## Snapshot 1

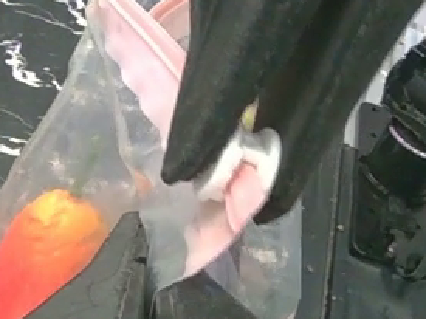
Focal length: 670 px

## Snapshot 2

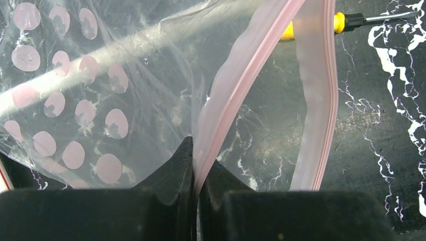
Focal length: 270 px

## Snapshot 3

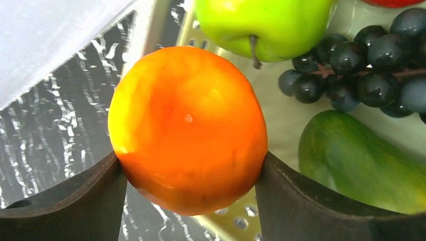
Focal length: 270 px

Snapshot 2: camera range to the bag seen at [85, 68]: 11.3 inches
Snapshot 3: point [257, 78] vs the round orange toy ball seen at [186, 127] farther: point [257, 78]
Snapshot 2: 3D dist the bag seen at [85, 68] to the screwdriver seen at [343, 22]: 10.6 inches
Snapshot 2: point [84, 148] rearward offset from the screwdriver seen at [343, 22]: 2.0 inches
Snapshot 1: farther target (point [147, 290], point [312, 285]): point [312, 285]
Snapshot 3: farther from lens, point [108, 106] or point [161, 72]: point [108, 106]
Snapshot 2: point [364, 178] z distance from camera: 11.2 inches
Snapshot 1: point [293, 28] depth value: 3.8 inches
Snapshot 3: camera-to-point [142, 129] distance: 4.3 inches
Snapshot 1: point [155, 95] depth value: 5.1 inches
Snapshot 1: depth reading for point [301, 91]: 4.0 inches
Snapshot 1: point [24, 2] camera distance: 25.8 inches
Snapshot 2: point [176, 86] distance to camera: 11.3 inches
